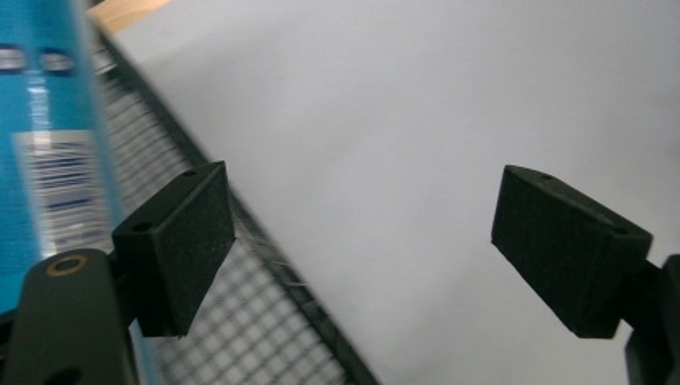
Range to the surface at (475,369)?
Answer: 23.4 centimeters
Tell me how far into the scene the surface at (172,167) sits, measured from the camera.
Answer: 26.8 centimeters
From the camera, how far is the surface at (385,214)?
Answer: 26.2 centimeters
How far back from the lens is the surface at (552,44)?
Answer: 30.8 centimeters
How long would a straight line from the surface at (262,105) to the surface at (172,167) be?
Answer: 8.5 centimeters
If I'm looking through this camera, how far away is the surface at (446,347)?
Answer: 23.7 centimeters
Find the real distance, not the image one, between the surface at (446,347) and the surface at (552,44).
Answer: 27.5 centimeters
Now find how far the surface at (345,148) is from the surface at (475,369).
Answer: 18.2 centimeters
